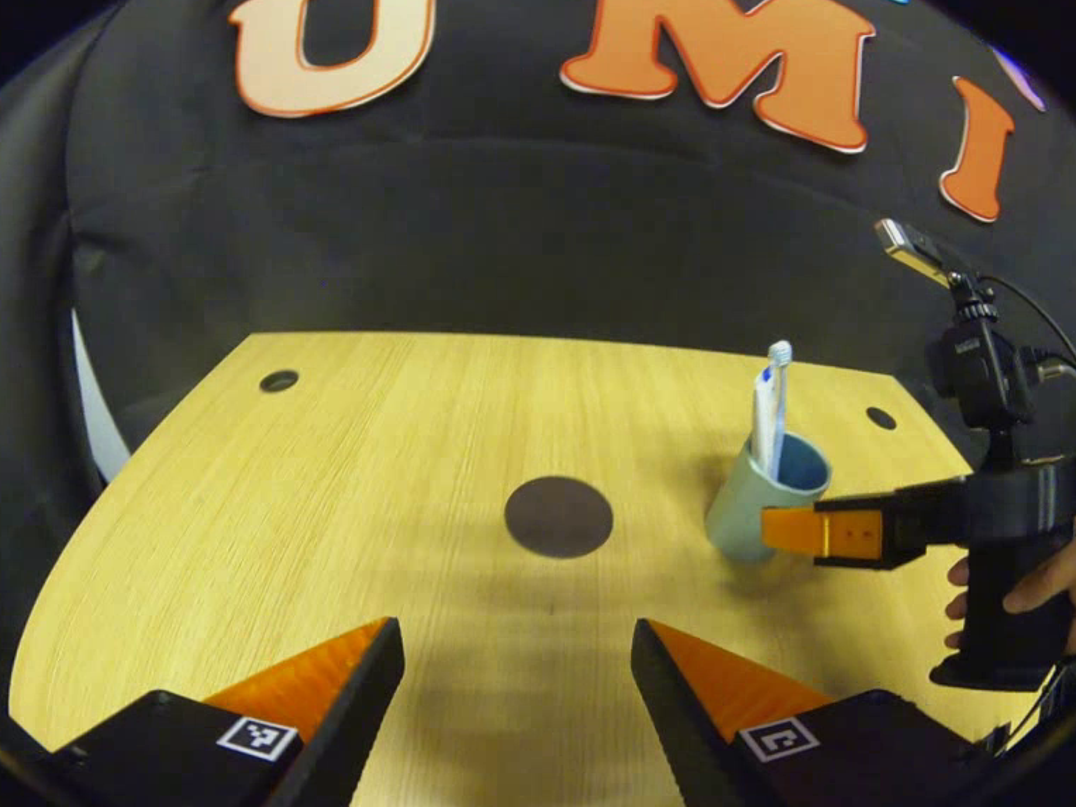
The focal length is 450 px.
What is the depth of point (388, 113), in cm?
36.0
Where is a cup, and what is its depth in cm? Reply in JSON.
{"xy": [766, 495], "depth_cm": 26.0}
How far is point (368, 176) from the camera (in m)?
0.42
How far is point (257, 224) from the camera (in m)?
0.44
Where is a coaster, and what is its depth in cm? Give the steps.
Pixel: (558, 516)
Edges: (504, 517), (613, 517)
Size in pixels = 613 − 504 = 109 px
Physical size ≈ 8.2 cm
Distance = focal length × physical size ÷ size in pixels = 450 × 8.2 ÷ 109 = 33.9 cm
